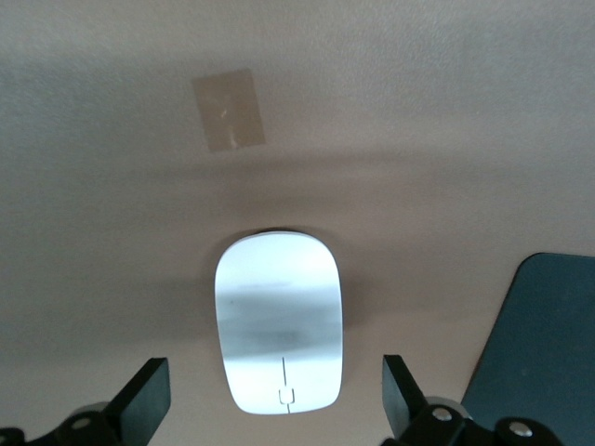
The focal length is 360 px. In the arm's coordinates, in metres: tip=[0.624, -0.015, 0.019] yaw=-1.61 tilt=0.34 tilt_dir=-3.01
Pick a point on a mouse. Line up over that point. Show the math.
Mouse: pixel (280, 321)
Where the gripper would land: (277, 341)
Offset right in the picture ≈ 0.003 m
Offset up in the picture ≈ 0.011 m
Picture right, in the arm's axes = (cos(yaw), sin(yaw)) = (cos(-1.61), sin(-1.61)) = (-0.039, -0.999)
Picture up, in the arm's axes = (-sin(yaw), cos(yaw)) = (0.999, -0.039)
Move = offset right · picture right + offset up · picture up = 0.003 · (-0.039, -0.999) + 0.011 · (0.999, -0.039) = (0.011, -0.003) m
New position = tip + move = (0.624, -0.015) + (0.011, -0.003) = (0.635, -0.018) m
Length of the move = √(0.011² + (-0.003)²) = 0.011 m
Lined up before the move (within 0.02 m)? 0.011 < 0.02, so yes
